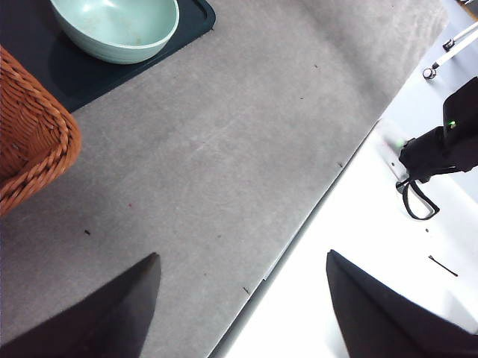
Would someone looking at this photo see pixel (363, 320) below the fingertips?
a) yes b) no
a) yes
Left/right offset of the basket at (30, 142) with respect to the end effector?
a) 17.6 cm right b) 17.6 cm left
b) 17.6 cm left
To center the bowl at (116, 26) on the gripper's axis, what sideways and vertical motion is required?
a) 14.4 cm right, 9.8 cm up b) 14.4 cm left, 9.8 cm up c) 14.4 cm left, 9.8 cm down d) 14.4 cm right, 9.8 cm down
b) 14.4 cm left, 9.8 cm up
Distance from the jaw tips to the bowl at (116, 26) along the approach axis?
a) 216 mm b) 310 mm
b) 310 mm
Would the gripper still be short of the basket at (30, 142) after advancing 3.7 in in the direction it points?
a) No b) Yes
b) Yes
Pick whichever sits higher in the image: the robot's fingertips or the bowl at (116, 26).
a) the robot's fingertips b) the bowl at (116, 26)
b) the bowl at (116, 26)
